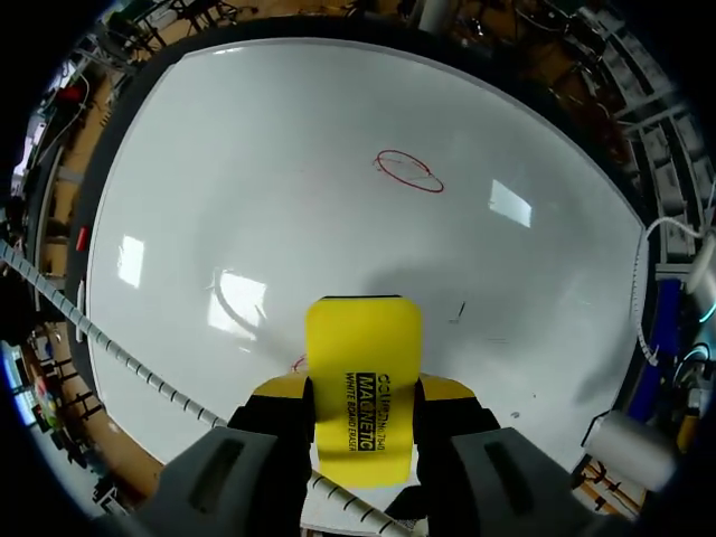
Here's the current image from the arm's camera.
1. Can you tell how far the spot at pixel (213,133) is from the camera in cm? Tell me briefly.
Close to 15.8 centimetres.
2. Can you tell how far the eraser at (366,386) is from the camera in cm? Tell me briefly.
Close to 9.0 centimetres.
3. Can you tell how far the spot at pixel (241,358) is from the camera in cm? Tell me briefly.
Close to 16.2 centimetres.
4. Can you tell how far the spot at pixel (285,366) is from the camera in cm? Tell me briefly.
Close to 16.4 centimetres.
5. Can you tell how far the spot at pixel (239,316) is from the camera in cm? Tell me briefly.
Close to 16.2 centimetres.
6. Can you tell how far the spot at pixel (327,398) is from the camera in cm? Tell me briefly.
Close to 8.9 centimetres.
7. What distance is the spot at pixel (293,339) from the camera at in cm? Tell me briefly.
Roughly 16.4 centimetres from the viewpoint.
8. What depth would a depth sensor at the camera report for the spot at pixel (212,152) in cm? Tell me briefly.
Somewhere near 15.9 centimetres.
